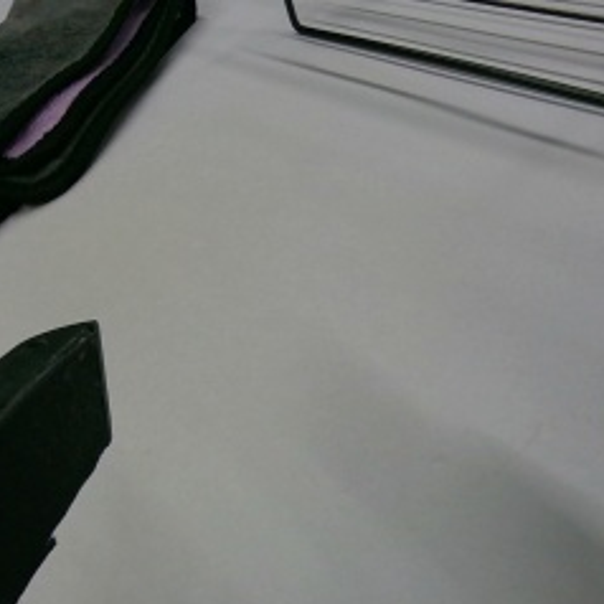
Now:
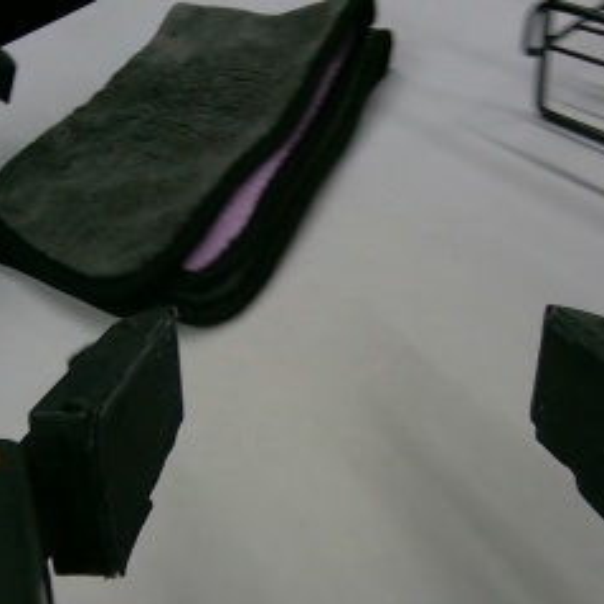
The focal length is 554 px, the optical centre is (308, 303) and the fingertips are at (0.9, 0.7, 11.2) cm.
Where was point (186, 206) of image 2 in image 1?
[7, 109]
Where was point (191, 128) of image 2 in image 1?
[28, 74]
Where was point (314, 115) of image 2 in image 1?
[125, 48]
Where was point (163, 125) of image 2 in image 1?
[7, 77]
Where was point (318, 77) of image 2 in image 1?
[126, 18]
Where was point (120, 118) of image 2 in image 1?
out of view
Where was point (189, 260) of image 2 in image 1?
[10, 149]
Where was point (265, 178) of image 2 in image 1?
[78, 90]
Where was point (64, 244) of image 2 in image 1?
out of view
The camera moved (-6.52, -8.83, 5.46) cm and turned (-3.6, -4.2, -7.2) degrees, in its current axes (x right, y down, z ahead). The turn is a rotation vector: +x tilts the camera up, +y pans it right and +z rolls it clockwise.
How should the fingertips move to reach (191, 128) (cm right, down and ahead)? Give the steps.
Same point in image 1: (28, 74)
Lens distortion: small
With the camera's turn undone = (28, 74) rotated by (3.6, 4.2, 7.2) degrees = (102, 9)
Disparity in y = 9 − 128 = -119 px
Pixels from centre = 9 − 303 = -294 px
Depth = (focal length × move down − pixels from centre × move ahead) / disparity = (554 × (-8.83) − (-294) × 5.46) / (-119) = (-4891.82 − (-1605.24)) / (-119) = -3286.58 / (-119) = 27.6 cm
Right of the camera = (x − centre x) × depth / focal length = (191 − 308) × 27.6 / 554 = -5.8 cm
Down from the camera = (y − centre y) × depth / focal length = (128 − 303) × 27.6 / 554 = -8.7 cm
Offset = (right, down, depth) − fingertips = (-5.8, -8.7, 27.6) − (0.9, 0.7, 11.2) = (-6.7, -9.4, 16.4) cm
Between the fingers? no
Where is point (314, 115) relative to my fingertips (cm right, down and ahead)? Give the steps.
Same point in image 1: (125, 48)
Lens distortion: small
With the camera's turn undone = (125, 48) rotated by (3.6, 4.2, 7.2) degrees = (199, -9)
Disparity in y = -9 − 115 = -124 px
Pixels from centre = -9 − 303 = -312 px
Depth = (focal length × move down − pixels from centre × move ahead) / disparity = (554 × (-8.83) − (-312) × 5.46) / (-124) = (-4891.82 − (-1703.52)) / (-124) = -3188.3 / (-124) = 25.7 cm
Right of the camera = (x − centre x) × depth / focal length = (314 − 308) × 25.7 / 554 = 0.3 cm
Down from the camera = (y − centre y) × depth / focal length = (115 − 303) × 25.7 / 554 = -8.7 cm
Offset = (right, down, depth) − fingertips = (0.3, -8.7, 25.7) − (0.9, 0.7, 11.2) = (-0.6, -9.4, 14.5) cm
Between the fingers? no
